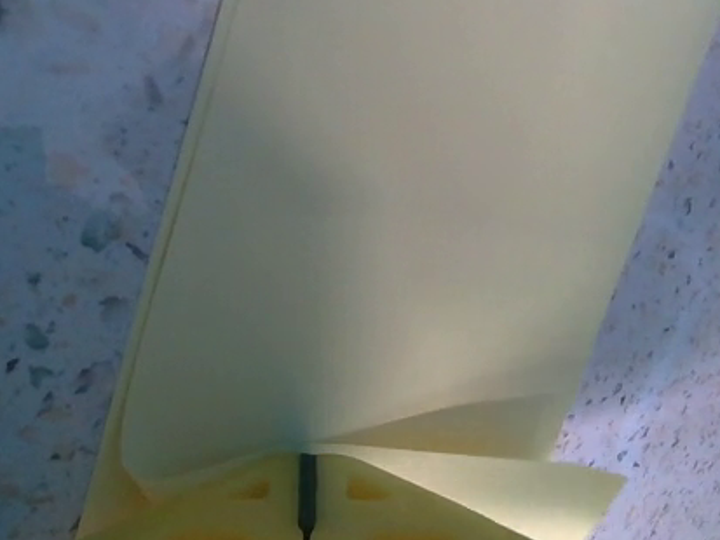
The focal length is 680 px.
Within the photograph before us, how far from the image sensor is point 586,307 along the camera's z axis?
13.4cm

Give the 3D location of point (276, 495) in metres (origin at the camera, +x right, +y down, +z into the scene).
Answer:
(-0.010, 0.026, 0.078)

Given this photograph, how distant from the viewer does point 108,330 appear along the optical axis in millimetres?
68

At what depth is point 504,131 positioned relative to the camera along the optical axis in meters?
0.097

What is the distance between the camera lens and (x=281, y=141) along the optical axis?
0.073m

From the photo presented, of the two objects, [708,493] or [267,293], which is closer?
[267,293]

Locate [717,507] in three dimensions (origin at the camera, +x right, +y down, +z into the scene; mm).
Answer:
(125, 83, 251)

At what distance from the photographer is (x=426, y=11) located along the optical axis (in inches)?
3.13

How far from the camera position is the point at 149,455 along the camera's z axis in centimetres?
7.7

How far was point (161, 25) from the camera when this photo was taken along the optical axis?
60 millimetres

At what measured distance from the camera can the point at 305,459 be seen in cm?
8.8

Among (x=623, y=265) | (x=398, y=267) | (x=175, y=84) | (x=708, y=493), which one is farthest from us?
(x=708, y=493)

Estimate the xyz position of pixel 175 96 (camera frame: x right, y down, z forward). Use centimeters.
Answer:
(-1.8, -1.7, 6.3)

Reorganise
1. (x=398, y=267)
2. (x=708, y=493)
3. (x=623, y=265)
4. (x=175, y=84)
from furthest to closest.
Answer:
(x=708, y=493), (x=623, y=265), (x=398, y=267), (x=175, y=84)

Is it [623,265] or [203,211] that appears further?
[623,265]

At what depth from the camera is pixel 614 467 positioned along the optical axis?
0.570 ft

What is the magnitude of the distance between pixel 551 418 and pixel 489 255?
5.1cm

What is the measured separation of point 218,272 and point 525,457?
90 mm

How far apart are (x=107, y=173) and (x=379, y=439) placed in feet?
0.203

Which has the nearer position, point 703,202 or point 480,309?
point 480,309

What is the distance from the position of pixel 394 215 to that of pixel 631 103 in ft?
0.175

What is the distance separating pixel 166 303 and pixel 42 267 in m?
0.014

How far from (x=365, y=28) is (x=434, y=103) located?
16 millimetres
